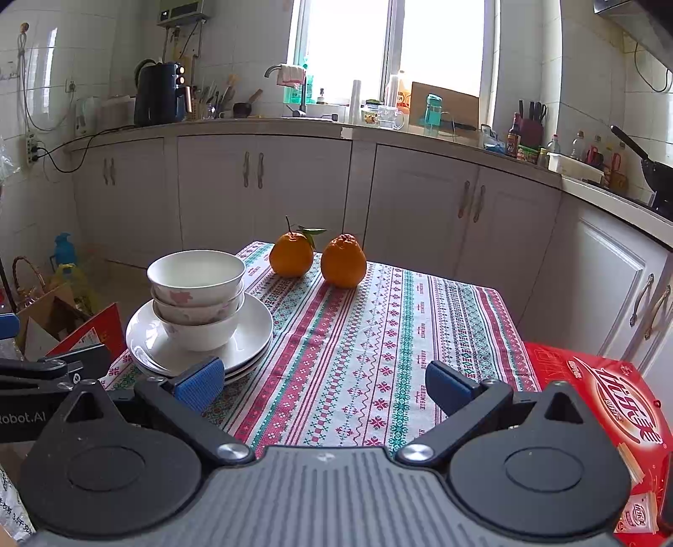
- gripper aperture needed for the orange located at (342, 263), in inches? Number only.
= 3.0
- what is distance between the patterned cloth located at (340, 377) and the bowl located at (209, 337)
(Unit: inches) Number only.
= 6.3
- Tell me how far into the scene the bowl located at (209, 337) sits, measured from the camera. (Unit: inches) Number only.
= 12.4
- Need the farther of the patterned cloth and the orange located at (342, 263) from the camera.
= orange
